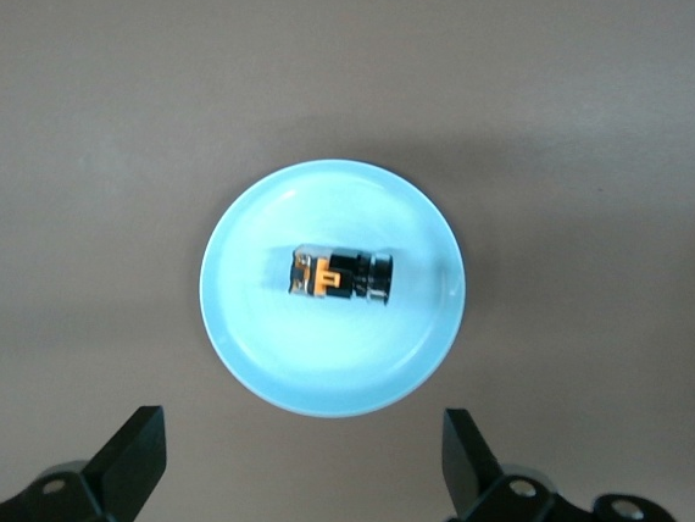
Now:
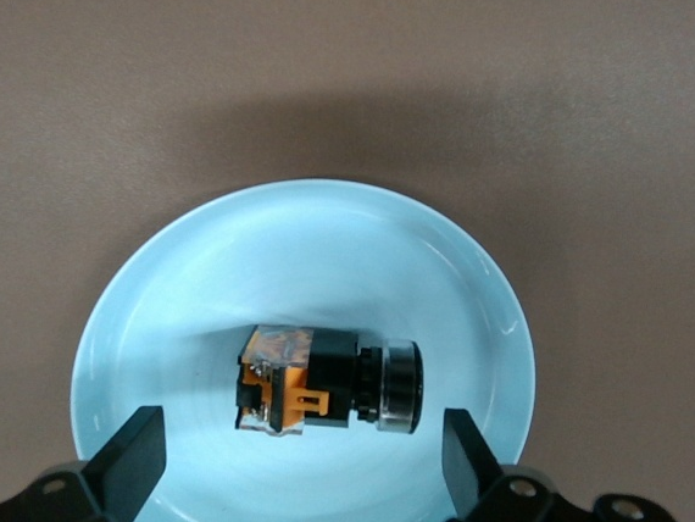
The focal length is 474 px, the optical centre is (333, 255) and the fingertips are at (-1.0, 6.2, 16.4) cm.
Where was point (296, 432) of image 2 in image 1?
[321, 297]
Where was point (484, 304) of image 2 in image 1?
[437, 241]
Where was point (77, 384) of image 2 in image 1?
[205, 260]
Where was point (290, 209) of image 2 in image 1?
[325, 177]
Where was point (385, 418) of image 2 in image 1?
[370, 294]
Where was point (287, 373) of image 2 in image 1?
[318, 262]
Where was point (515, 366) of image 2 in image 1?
[454, 280]
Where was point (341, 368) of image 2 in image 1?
[347, 262]
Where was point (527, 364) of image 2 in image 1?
[461, 278]
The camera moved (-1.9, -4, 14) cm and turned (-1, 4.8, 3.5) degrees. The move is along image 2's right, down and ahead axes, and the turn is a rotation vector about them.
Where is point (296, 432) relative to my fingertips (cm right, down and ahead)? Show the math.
Match in image 1: (321, 297)
Lens distortion: small
Without the rotation = (321, 297) rotated by (1, -4.8, -3.5) degrees = (284, 291)
Parallax in y = 291 − 432 = -141 px
Pixels from centre = 291 − 255 = 36 px
Depth = (focal length × move down − pixels from centre × move ahead) / parallax = (474 × (-4) − 36 × 14) / (-141) = (-1896 − 504) / (-141) = -2400 / (-141) = 17.0 cm
Right of the camera = (x − centre x) × depth / focal length = (296 − 333) × 17.0 / 474 = -1.3 cm
Down from the camera = (y − centre y) × depth / focal length = (432 − 255) × 17.0 / 474 = 6.3 cm
Offset = (right, down, depth) − fingertips = (-1.3, 6.3, 17.0) − (-1.0, 6.2, 16.4) = (-0.3, 0.1, 0.6) cm
Would the fingertips close on that exact spot? maybe
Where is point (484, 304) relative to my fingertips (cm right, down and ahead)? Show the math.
Match in image 1: (437, 241)
Lens distortion: small
Without the rotation = (437, 241) rotated by (1, -4.8, -3.5) degrees = (395, 228)
Parallax in x = 395 − 484 = -89 px
Pixels from centre = 395 − 333 = 62 px
Depth = (focal length × move right − pixels from centre × move ahead) / parallax = (474 × (-1.9) − 62 × 14) / (-89) = (-900.6 − 868) / (-89) = -1768.6 / (-89) = 19.9 cm
Right of the camera = (x − centre x) × depth / focal length = (484 − 333) × 19.9 / 474 = 6.3 cm
Down from the camera = (y − centre y) × depth / focal length = (304 − 255) × 19.9 / 474 = 2.1 cm
Offset = (right, down, depth) − fingertips = (6.3, 2.1, 19.9) − (-1.0, 6.2, 16.4) = (7.3, -4.1, 3.5) cm
Would the fingertips close on that exact spot? no
